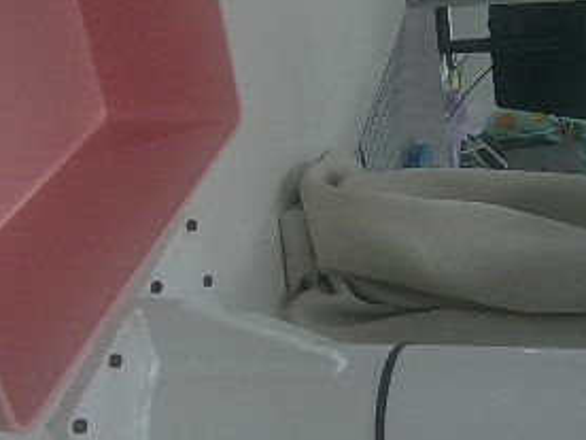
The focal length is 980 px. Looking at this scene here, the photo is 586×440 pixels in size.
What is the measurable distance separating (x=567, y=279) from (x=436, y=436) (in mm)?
397

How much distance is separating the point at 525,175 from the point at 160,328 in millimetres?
545

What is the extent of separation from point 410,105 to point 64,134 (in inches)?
50.79

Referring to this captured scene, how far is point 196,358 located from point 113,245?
0.215m

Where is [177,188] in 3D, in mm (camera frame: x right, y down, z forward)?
(-71, -20, 609)

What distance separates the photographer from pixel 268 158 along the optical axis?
106.4 centimetres

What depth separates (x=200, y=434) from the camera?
740 mm

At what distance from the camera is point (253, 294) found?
1.017 metres

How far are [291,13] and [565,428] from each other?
0.649 m

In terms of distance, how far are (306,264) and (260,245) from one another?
0.092 meters

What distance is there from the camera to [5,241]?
23.11 inches

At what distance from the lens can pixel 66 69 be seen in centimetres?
66.6

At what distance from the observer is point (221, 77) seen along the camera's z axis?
0.678 meters

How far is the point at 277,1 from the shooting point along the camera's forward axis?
109.7 cm

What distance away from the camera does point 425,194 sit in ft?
3.671

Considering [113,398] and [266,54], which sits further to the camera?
[266,54]

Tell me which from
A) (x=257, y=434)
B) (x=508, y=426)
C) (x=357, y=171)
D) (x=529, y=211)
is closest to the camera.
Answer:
(x=508, y=426)

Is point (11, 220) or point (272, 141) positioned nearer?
point (11, 220)

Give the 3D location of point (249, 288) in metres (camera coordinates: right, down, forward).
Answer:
(-0.044, 0.069, 1.003)

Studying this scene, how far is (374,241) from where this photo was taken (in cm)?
104.9

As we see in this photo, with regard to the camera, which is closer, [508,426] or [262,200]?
[508,426]

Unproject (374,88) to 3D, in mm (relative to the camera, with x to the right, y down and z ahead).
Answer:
(132, -214, 1576)

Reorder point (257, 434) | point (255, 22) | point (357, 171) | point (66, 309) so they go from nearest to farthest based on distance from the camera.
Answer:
point (66, 309) < point (257, 434) < point (255, 22) < point (357, 171)
